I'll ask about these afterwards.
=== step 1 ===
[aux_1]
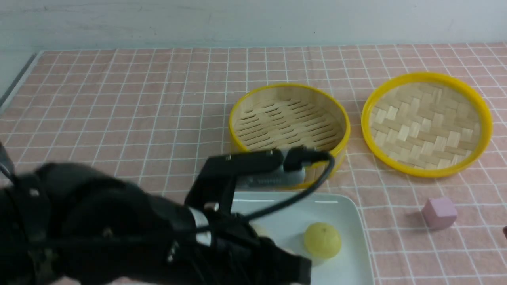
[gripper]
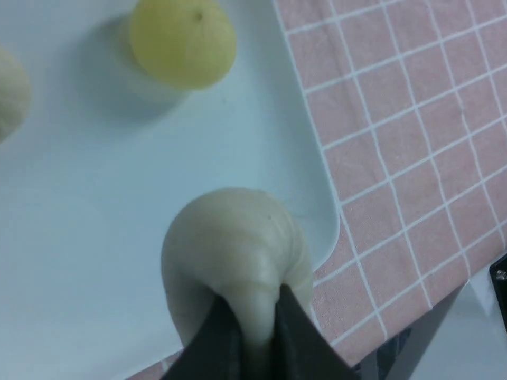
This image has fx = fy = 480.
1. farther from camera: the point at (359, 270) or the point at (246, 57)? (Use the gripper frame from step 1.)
Farther: the point at (359, 270)
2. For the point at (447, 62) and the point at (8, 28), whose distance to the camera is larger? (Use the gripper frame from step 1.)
The point at (447, 62) is farther.
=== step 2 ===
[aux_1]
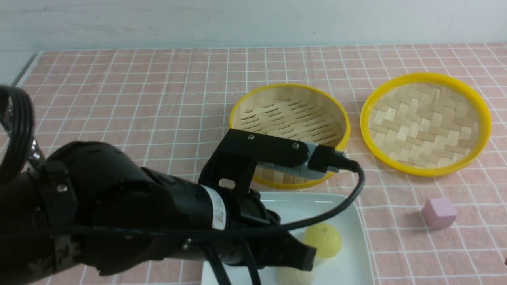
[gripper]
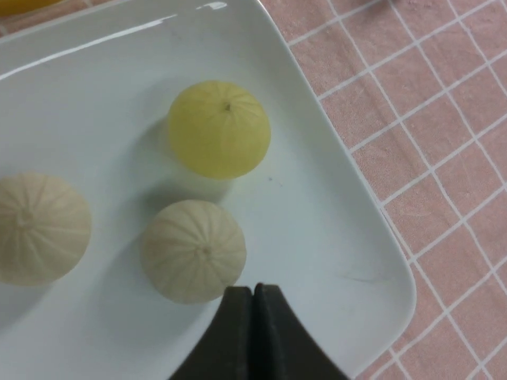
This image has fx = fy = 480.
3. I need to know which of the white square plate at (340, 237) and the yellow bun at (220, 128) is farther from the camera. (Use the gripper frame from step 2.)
The white square plate lies farther out.
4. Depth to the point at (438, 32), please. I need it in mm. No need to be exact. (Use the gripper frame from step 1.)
About 389 millimetres from the camera.
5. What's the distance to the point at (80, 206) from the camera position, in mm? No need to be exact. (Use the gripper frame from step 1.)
The camera is 218 millimetres from the point at (80, 206).
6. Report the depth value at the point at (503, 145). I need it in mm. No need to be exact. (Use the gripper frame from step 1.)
The camera is 416 millimetres from the point at (503, 145).
